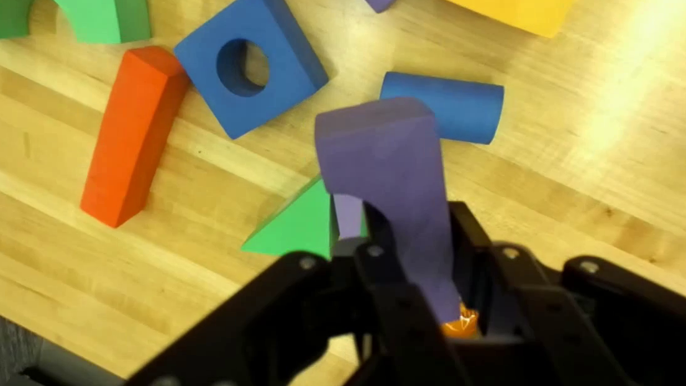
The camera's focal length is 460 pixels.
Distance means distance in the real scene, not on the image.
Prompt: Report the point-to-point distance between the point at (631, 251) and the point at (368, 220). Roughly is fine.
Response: 27 cm

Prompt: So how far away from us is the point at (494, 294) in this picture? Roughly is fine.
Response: 13 cm

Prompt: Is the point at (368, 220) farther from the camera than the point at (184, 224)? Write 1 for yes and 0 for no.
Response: 0

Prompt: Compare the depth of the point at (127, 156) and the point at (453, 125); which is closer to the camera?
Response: The point at (453, 125)

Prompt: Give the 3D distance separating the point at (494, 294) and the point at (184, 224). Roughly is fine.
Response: 34 cm

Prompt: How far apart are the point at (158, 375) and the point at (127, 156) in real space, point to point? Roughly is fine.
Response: 31 cm

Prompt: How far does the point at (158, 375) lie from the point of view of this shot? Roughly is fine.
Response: 8 cm

